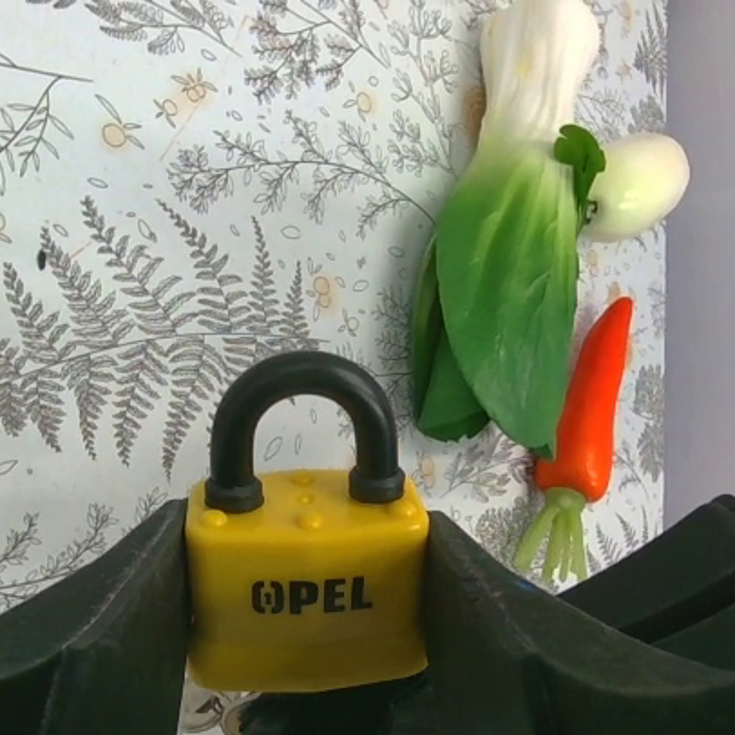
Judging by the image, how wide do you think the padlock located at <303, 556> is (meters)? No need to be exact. 0.04 meters
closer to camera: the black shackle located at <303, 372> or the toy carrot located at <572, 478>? the black shackle
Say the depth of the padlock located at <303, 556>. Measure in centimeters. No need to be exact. 12 centimeters
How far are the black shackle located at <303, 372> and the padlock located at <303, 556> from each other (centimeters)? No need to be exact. 3 centimeters
